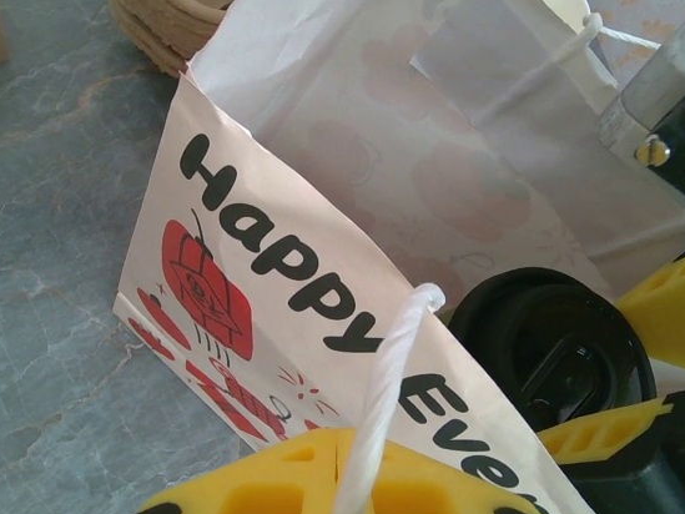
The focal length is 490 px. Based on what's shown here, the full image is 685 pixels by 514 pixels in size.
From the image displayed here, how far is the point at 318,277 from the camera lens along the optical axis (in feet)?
0.39

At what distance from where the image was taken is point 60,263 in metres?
0.31

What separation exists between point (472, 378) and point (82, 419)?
0.895ft

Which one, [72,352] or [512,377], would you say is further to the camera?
[72,352]

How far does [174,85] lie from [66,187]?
0.387ft

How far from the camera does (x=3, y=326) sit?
28.8cm

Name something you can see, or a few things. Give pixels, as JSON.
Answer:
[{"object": "paper bag", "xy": [273, 257]}]

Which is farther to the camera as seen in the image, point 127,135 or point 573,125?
point 127,135

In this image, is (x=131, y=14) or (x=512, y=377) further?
(x=131, y=14)

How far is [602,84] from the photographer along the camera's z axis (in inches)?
7.14

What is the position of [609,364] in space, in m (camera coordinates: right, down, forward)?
(0.094, 0.038, 0.172)

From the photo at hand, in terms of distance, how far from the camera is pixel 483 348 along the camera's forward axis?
163 millimetres

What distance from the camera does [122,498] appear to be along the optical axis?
29.0 centimetres

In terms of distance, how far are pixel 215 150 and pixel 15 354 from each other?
25.5 centimetres

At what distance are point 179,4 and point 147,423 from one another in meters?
0.26

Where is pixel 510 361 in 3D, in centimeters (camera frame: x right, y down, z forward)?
(5.4, 3.4, 15.8)

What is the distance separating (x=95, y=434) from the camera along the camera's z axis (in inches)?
11.53

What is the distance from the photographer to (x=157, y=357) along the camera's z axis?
1.046 ft
